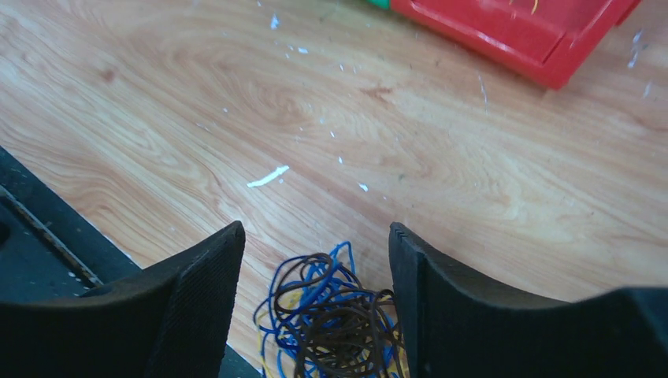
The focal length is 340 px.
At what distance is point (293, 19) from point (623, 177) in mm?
256

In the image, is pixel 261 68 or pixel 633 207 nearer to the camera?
pixel 633 207

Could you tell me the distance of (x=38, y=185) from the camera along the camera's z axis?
315 millimetres

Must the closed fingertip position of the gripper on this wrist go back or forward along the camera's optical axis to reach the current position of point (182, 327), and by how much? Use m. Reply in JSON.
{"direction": "back", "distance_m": 0.065}

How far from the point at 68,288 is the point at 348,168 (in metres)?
0.247

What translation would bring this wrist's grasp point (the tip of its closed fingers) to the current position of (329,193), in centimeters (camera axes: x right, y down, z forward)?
(0.5, -1.5, 8.5)

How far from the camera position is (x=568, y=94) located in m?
0.210

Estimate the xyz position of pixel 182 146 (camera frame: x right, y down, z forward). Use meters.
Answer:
(-0.122, -0.033, 0.278)

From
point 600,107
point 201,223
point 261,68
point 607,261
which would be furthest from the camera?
point 261,68

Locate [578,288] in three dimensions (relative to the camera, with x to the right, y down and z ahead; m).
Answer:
(0.135, 0.055, 0.183)

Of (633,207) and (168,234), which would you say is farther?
(168,234)

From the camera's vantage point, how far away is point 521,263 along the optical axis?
193 millimetres

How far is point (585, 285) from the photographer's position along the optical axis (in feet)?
0.598

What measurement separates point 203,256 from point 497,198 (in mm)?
175

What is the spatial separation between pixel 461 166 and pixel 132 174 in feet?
0.851

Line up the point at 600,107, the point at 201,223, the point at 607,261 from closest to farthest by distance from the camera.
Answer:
the point at 607,261 < the point at 600,107 < the point at 201,223

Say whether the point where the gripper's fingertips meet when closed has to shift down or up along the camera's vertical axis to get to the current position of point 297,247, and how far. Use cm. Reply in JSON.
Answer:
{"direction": "down", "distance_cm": 2.2}

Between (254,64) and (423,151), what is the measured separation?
0.157 metres

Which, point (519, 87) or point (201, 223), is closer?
point (519, 87)

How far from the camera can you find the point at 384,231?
218 millimetres

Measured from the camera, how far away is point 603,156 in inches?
7.72

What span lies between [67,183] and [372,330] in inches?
11.70

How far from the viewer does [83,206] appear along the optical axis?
28.9 cm

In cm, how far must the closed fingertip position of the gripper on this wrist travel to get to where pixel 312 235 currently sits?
8.2

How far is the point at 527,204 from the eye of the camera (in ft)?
0.656

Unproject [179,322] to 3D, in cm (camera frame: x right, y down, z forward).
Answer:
(-3.7, 3.3, 8.3)

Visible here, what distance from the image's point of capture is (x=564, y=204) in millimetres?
195
